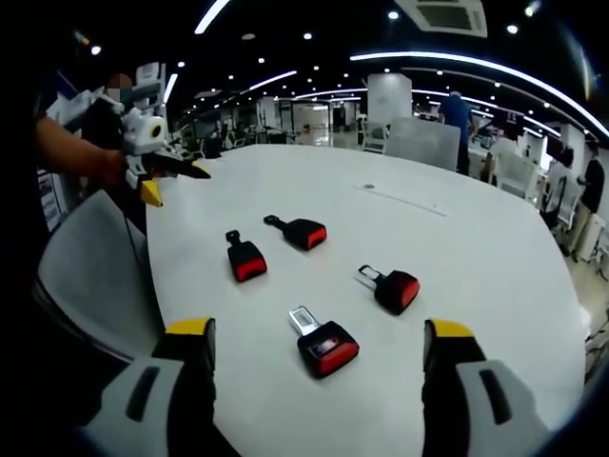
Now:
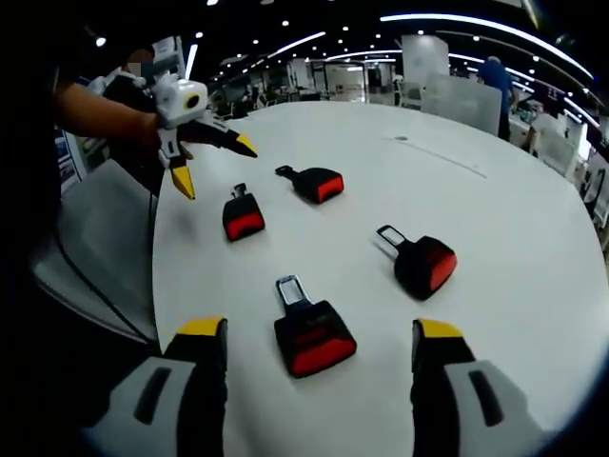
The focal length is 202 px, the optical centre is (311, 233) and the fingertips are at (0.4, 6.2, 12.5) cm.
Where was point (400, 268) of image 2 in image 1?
[378, 294]
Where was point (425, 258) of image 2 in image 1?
[396, 285]
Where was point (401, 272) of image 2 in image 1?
[380, 298]
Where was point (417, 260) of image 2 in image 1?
[390, 288]
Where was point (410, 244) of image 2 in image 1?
[384, 277]
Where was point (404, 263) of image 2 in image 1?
[382, 291]
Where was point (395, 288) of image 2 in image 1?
[376, 308]
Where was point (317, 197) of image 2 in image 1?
[306, 245]
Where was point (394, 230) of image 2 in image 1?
[371, 268]
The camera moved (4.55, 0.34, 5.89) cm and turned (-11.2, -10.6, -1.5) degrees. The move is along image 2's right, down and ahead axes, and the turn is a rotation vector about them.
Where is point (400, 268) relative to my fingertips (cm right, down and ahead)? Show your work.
Same point in image 1: (378, 294)
Lens distortion: small
Without the rotation = (378, 294) rotated by (11.2, 10.6, 1.5) degrees = (418, 258)
Disparity in x = 418 − 400 = 18 px
Pixels from centre = 418 − 311 = 107 px
Depth = (focal length × move right − pixels from centre × move ahead) ÷ disparity = (202 × 4.55 − 107 × 5.89) ÷ 18 = (919.1 − 630.23) ÷ 18 = 288.87 ÷ 18 = 16.0 cm
Right of the camera ≈ 7.7 cm
Down from the camera ≈ 3.0 cm
Offset = (right, down, depth) − fingertips = (7.7, 3.0, 16.0) − (0.4, 6.2, 12.5) = (7.3, -3.2, 3.5) cm
Between the fingers? no
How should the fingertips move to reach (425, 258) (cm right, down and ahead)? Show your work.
Same point in image 1: (396, 285)
Lens distortion: too large to triangulate
Estimated depth ≈ 14.8 cm
Right of the camera ≈ 9.5 cm
Down from the camera ≈ 2.1 cm
Offset = (right, down, depth) − fingertips = (9.5, 2.1, 14.8) − (0.4, 6.2, 12.5) = (9.1, -4.1, 2.3) cm
Between the fingers? no
